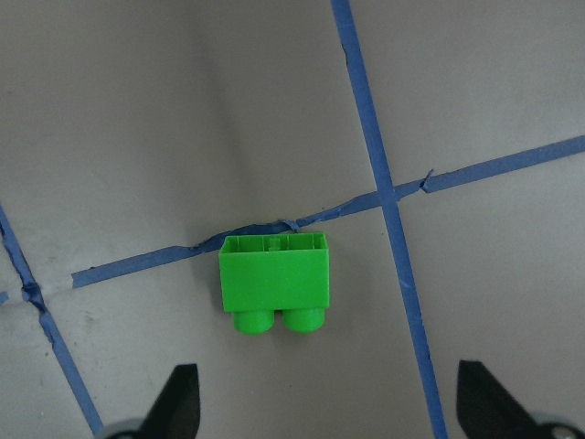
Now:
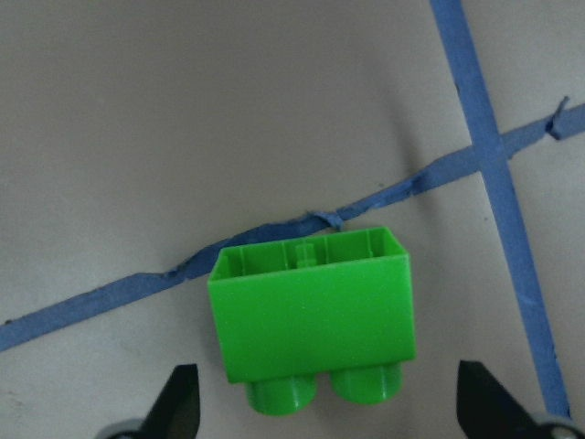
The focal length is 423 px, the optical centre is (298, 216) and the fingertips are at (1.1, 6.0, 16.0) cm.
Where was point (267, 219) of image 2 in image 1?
[254, 221]
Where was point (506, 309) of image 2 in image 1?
[392, 288]
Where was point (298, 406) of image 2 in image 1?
[261, 328]
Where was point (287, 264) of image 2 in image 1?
[264, 248]
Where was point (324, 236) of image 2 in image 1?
[287, 234]
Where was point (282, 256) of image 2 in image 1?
[261, 244]
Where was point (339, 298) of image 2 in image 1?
[289, 269]
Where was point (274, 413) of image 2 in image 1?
[247, 332]
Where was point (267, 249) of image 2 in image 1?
[253, 239]
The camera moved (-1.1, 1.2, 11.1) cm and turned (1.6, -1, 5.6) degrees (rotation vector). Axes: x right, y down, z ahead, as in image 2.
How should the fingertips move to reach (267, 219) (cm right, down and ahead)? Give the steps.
In image 1: (254, 221)
Lens distortion: small
Corrected for the turn = (254, 221) rotated by (-1.6, 1, -5.6) degrees = (263, 237)
Disparity in y = 237 - 219 = 18 px
Pixels from centre = 237 - 216 = 21 px
Depth = (focal length * move down - pixels from centre * move ahead) / disparity = (423 * 1.2 - 21 * 11.1) / 18 = (507.6 - 233.1) / 18 = 274.5 / 18 = 15.2 cm
Right of the camera = (x - centre x) * depth / focal length = (267 - 298) * 15.2 / 423 = -1.1 cm
Down from the camera = (y - centre y) * depth / focal length = (219 - 216) * 15.2 / 423 = 0.1 cm
Offset = (right, down, depth) - fingertips = (-1.1, 0.1, 15.2) - (1.1, 6.0, 16.0) = (-2.2, -5.9, -0.8) cm
Between the fingers? no
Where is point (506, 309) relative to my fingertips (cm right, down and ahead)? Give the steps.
In image 1: (392, 288)
Lens distortion: small
Corrected for the turn = (392, 288) rotated by (-1.6, 1, -5.6) degrees = (407, 291)
Disparity in x = 407 - 506 = -99 px
Pixels from centre = 407 - 298 = 109 px
Depth = (focal length * move right - pixels from centre * move ahead) / disparity = (423 * (-1.1) - 109 * 11.1) / (-99) = (-465.3 - 1209.9) / (-99) = -1675.2 / (-99) = 16.9 cm
Right of the camera = (x - centre x) * depth / focal length = (506 - 298) * 16.9 / 423 = 8.3 cm
Down from the camera = (y - centre y) * depth / focal length = (309 - 216) * 16.9 / 423 = 3.7 cm
Offset = (right, down, depth) - fingertips = (8.3, 3.7, 16.9) - (1.1, 6.0, 16.0) = (7.2, -2.3, 0.9) cm
Between the fingers? no
